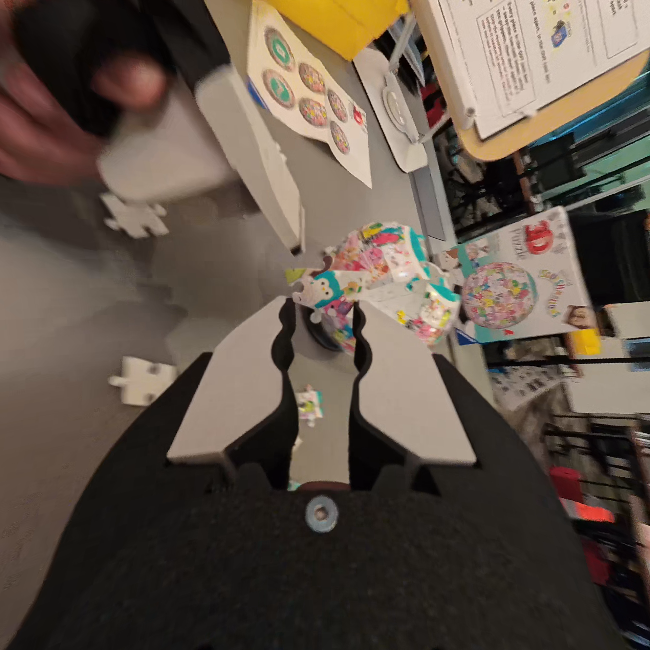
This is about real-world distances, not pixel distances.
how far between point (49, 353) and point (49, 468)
Close to 58 mm.

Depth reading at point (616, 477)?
3763 mm or so.

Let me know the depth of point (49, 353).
It's about 147 mm away.

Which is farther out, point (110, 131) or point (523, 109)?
That's point (523, 109).

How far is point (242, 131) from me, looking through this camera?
Approximately 88 mm.

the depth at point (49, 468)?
Maybe 138 mm.

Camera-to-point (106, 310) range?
That's 167 mm.

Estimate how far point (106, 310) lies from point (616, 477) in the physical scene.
5890 mm or so.

